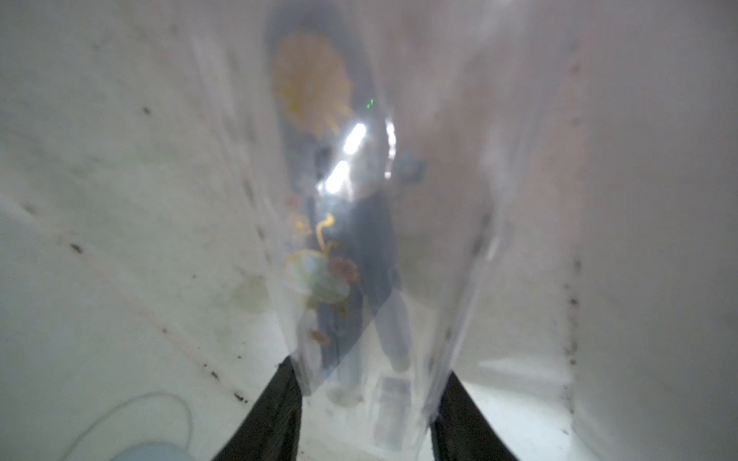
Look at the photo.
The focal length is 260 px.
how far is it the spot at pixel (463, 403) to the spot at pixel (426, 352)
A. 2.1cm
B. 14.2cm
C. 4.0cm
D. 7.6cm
D. 7.6cm
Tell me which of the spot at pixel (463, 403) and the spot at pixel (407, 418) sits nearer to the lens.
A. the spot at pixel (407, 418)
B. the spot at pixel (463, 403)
B. the spot at pixel (463, 403)
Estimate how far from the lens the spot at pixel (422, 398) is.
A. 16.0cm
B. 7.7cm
B. 7.7cm
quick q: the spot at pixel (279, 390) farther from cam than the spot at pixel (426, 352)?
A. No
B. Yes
A. No
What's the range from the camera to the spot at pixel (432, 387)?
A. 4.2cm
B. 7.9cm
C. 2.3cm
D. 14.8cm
B. 7.9cm
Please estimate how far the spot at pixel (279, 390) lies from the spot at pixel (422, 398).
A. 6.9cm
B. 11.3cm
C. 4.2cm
C. 4.2cm
